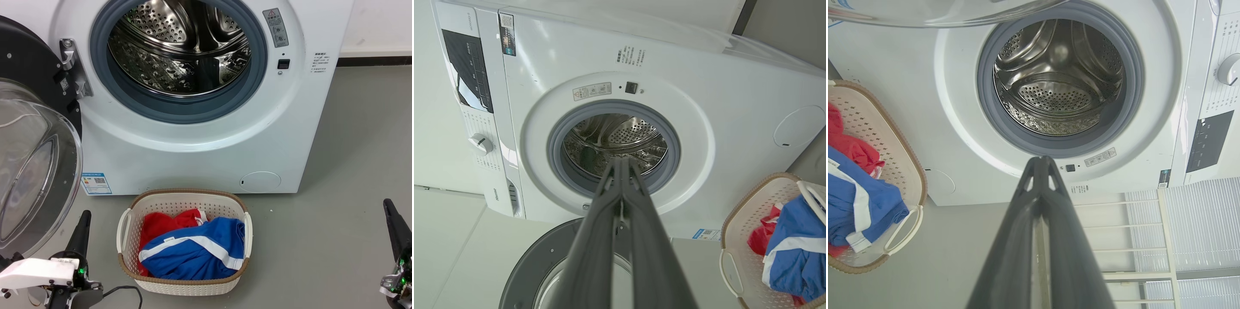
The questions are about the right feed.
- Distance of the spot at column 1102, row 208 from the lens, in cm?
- 197.4 cm
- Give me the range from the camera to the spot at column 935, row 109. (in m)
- 0.480 m
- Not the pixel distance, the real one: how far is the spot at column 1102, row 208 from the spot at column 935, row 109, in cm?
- 183.9 cm
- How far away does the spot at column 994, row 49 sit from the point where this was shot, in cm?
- 40.6 cm
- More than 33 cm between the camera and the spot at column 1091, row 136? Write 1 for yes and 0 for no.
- 1
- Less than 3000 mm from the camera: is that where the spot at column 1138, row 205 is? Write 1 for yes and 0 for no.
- 1
